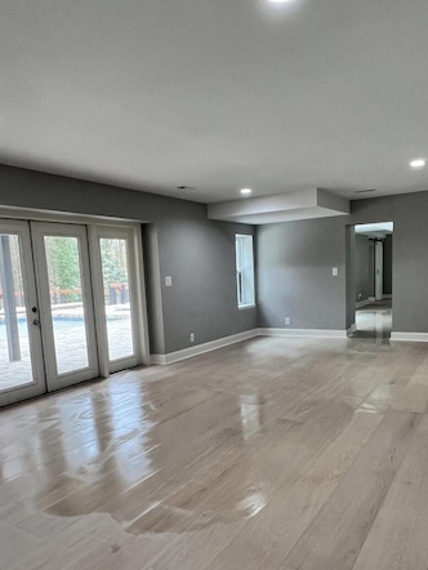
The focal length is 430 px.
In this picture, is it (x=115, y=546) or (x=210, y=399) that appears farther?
(x=210, y=399)

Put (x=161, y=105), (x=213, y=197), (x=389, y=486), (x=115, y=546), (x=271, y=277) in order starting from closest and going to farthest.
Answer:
1. (x=115, y=546)
2. (x=389, y=486)
3. (x=161, y=105)
4. (x=213, y=197)
5. (x=271, y=277)

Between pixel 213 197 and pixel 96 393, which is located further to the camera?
pixel 213 197

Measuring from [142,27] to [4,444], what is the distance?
3187 millimetres

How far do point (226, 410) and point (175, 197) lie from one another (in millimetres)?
3737

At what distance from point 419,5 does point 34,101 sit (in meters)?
2.26

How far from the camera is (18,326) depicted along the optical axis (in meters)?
4.80

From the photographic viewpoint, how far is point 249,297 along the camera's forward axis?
860 cm

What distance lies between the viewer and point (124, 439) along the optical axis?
3.45 m

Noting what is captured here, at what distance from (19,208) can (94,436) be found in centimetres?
249

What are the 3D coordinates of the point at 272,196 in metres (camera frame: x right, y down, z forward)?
(0.89, -1.26, 6.65)

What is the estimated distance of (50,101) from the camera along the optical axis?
9.68 ft

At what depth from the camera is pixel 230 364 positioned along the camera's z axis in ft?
20.1

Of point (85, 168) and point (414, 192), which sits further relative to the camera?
point (414, 192)

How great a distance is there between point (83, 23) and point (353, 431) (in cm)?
317

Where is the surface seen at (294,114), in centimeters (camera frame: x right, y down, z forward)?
(61, -124, 336)

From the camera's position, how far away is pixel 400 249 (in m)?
7.10

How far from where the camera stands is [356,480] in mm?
2532

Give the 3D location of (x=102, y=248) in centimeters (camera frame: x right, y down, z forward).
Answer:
(-149, -44, 590)

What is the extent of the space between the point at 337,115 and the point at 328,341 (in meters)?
4.87

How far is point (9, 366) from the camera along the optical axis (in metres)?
4.71

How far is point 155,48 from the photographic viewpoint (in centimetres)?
234

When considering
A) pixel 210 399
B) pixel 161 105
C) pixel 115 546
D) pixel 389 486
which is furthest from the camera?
pixel 210 399
